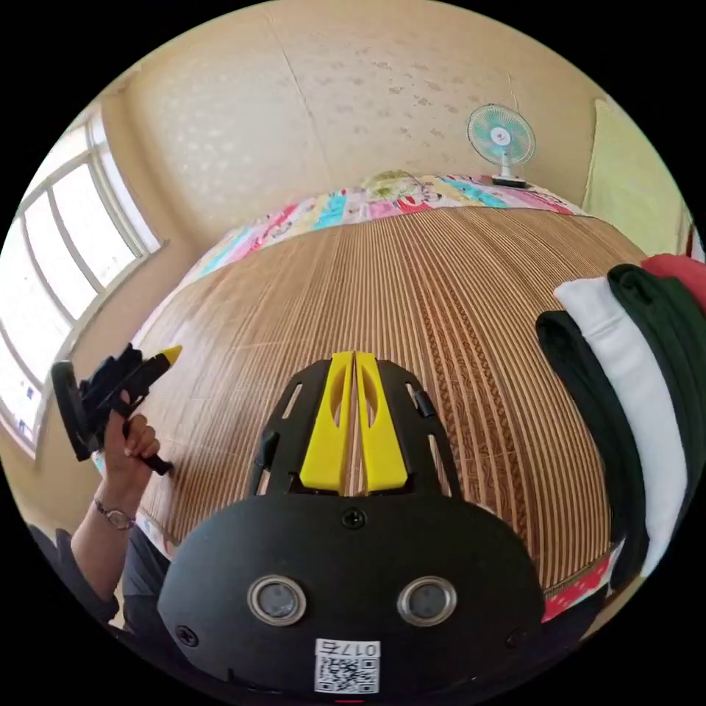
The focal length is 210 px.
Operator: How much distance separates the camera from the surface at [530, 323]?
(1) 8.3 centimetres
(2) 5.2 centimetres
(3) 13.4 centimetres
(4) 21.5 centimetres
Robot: 4
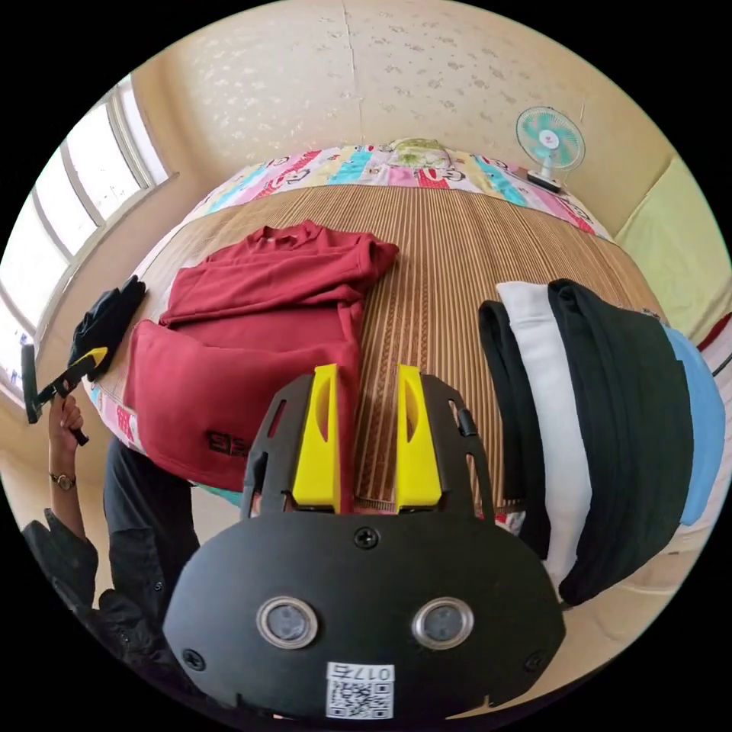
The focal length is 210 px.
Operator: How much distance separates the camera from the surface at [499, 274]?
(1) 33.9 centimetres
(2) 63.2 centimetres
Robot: 1
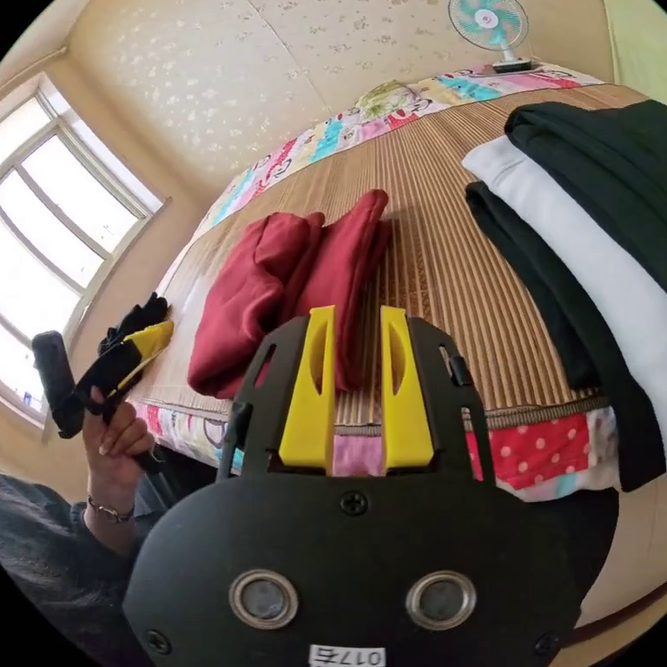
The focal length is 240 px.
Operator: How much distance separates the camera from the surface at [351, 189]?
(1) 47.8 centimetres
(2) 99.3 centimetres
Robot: 1
